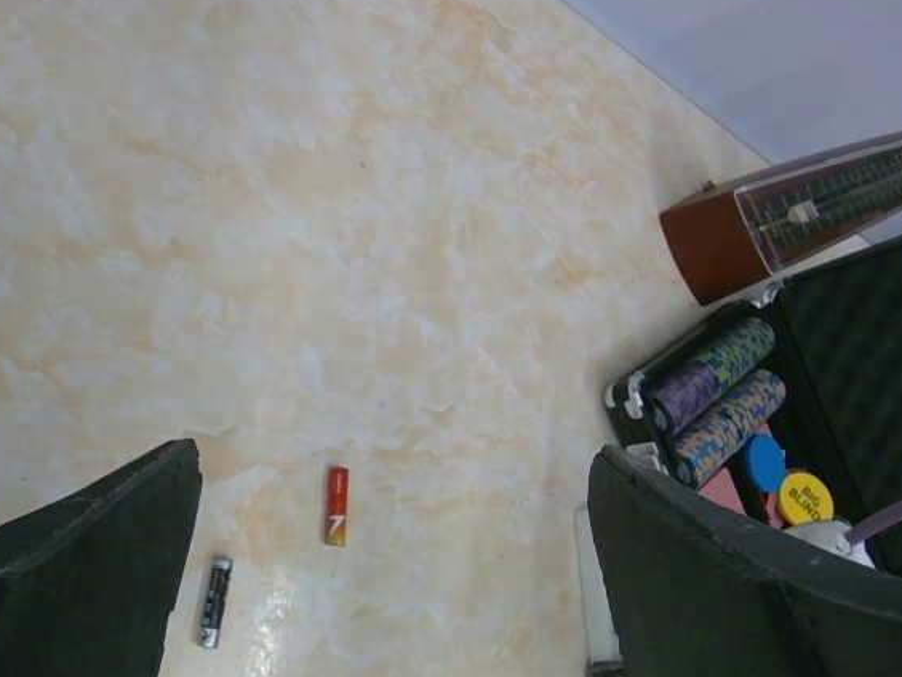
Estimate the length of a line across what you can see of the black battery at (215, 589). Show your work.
Real size ≈ 4.2 cm
Edge pixels: (205, 647), (221, 557)
Size in the image = √((221 - 205)² + (647 - 557)²) = 91 px
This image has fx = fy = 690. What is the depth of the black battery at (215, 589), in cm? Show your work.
Depth = focal length · real size / size in the image = 690 · 4.2 / 91 = 31.8 cm
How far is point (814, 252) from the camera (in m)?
0.552
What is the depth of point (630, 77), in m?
0.636
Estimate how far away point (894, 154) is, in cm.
49.5
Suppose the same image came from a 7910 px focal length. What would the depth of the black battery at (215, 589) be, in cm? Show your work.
Depth = focal length · real size / size in the image = 7910 · 4.2 / 91 = 365.1 cm
